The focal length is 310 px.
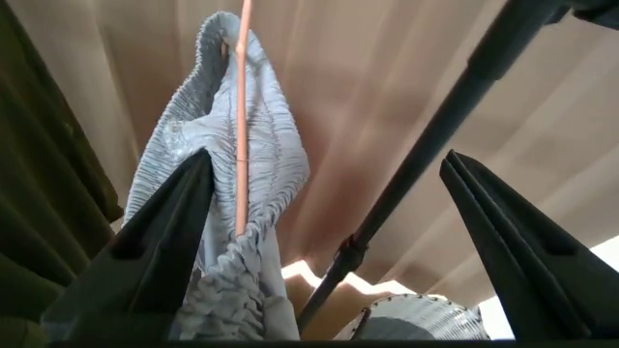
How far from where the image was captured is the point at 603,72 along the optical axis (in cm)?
50.8

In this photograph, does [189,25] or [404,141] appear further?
[404,141]

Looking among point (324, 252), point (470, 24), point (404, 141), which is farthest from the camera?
point (324, 252)

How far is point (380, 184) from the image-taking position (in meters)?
0.760

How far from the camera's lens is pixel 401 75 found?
1.678 feet

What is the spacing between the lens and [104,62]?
1.616 ft

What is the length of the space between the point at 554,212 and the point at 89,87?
1.046 m

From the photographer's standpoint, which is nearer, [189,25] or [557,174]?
[189,25]

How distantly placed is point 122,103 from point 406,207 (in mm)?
698

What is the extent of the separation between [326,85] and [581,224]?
2.456ft

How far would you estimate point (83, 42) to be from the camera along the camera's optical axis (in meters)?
0.467

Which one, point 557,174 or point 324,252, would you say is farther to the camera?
point 324,252

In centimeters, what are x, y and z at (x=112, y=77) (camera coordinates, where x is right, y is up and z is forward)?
(-32.4, 16.3, 51.6)

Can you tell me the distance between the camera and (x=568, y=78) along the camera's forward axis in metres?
0.519

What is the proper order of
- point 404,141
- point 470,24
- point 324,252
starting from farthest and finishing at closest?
1. point 324,252
2. point 404,141
3. point 470,24

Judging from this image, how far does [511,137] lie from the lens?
63.3cm

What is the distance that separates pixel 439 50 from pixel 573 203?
568mm

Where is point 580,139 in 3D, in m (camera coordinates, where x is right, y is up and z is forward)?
(0.546, 0.072, 0.623)

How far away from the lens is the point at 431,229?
92.3 cm

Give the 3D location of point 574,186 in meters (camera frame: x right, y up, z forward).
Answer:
(0.611, -0.024, 0.712)

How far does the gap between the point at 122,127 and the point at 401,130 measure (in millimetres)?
548

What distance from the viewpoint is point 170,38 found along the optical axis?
0.458 m

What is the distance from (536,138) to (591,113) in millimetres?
93
